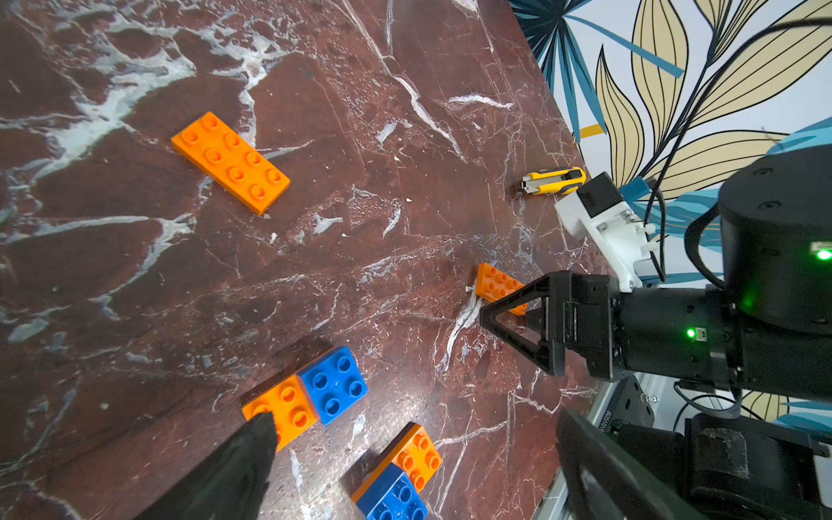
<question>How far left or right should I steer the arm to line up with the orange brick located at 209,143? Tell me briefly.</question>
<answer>It's 13.4 centimetres to the left.</answer>
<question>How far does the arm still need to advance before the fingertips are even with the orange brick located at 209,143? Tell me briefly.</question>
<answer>The orange brick located at 209,143: 13.9 centimetres.</answer>
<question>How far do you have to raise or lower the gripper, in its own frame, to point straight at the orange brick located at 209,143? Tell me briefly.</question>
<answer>A correction of 6.5 centimetres up.</answer>
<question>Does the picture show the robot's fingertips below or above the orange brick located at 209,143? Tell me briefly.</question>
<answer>The robot's fingertips appear below the orange brick located at 209,143 in the picture.</answer>
